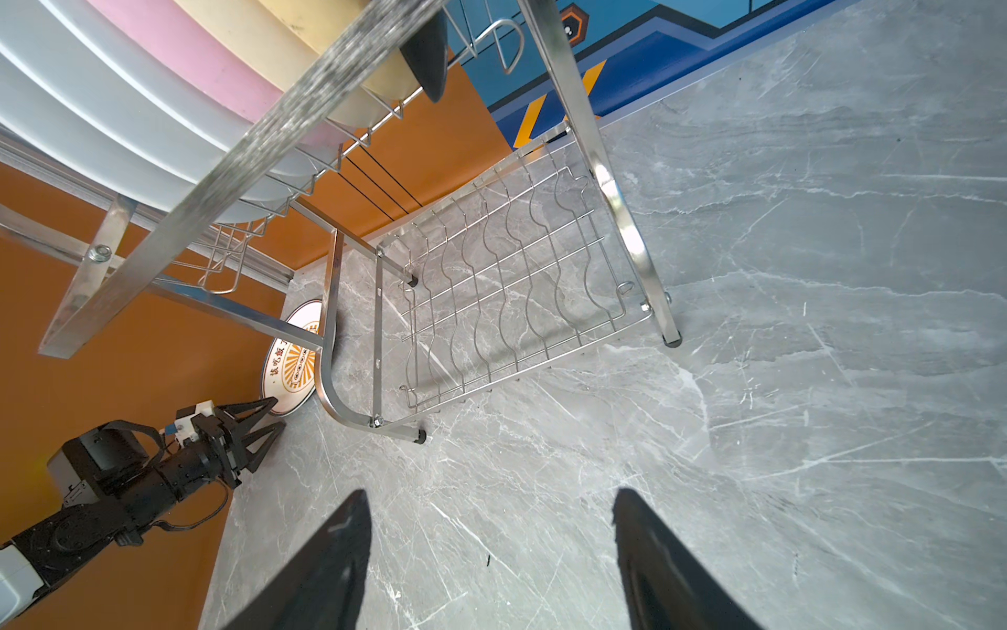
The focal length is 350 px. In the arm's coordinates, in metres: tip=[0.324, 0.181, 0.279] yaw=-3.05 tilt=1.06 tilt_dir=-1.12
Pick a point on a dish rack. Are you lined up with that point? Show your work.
Dish rack: at (526, 274)
Spot straight below the gripper: (657, 505)
Offset right in the picture ≈ -0.106 m
Offset up in the picture ≈ 0.248 m
Picture right, in the arm's axes = (cos(yaw), sin(yaw)) = (cos(-3.05), sin(-3.05)) = (-0.996, -0.091)
Picture up, in the arm's axes = (-sin(yaw), cos(yaw)) = (0.091, -0.996)
Move = offset right × picture right + offset up × picture up = -0.106 × (-0.996, -0.091) + 0.248 × (0.091, -0.996) = (0.128, -0.237) m
Goal = tip + move = (0.324, 0.181) + (0.128, -0.237) = (0.452, -0.056) m
Length of the move = √(0.128² + (-0.237)²) = 0.269 m
Lined up (within 0.02 m)? 0.269 ≥ 0.02, so no
